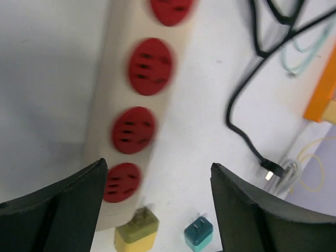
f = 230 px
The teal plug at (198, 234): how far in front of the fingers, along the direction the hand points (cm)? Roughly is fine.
The teal plug at (198, 234): 3cm.
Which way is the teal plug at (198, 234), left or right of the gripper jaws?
Right, no doubt.
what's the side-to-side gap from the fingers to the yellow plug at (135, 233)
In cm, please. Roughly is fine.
3cm to the left, roughly.
